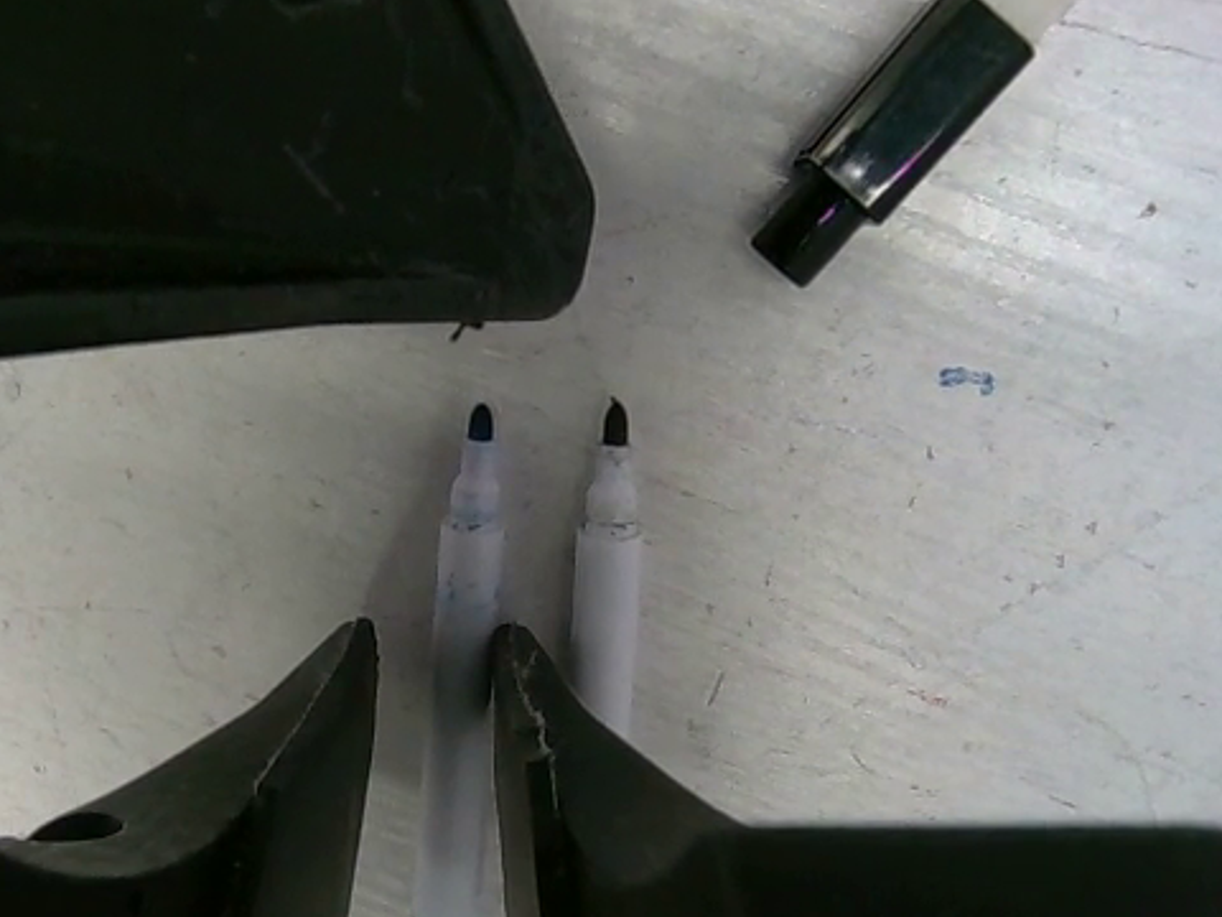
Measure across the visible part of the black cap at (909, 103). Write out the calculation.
True size: about 1.2 cm
Edges: (873, 70), (954, 144)
Apparent size = sqrt((954 - 873)^2 + (144 - 70)^2) = 110 px
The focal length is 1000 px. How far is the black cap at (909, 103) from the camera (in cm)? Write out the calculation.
Distance from the camera = focal length * true size / apparent size = 1000 * 1.2 / 110 = 10.9 cm
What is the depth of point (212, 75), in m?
0.064
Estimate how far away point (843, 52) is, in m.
0.118
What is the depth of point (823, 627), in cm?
14.0
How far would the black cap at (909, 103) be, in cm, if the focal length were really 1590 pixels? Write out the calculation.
Distance from the camera = focal length * true size / apparent size = 1590 * 1.2 / 110 = 17.3 cm
